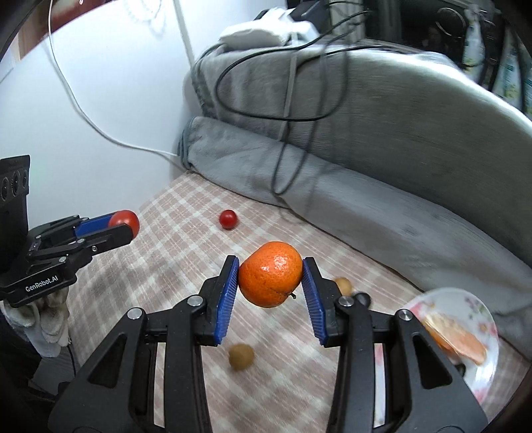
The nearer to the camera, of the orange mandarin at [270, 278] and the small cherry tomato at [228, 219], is the orange mandarin.
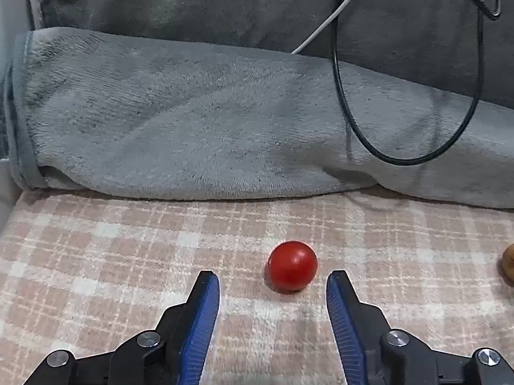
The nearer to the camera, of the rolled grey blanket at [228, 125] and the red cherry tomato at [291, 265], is the red cherry tomato.
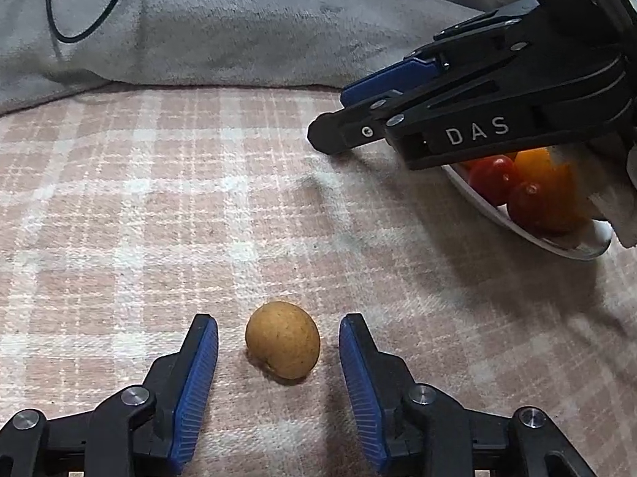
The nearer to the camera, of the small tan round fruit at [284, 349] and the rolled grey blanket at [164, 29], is the small tan round fruit.
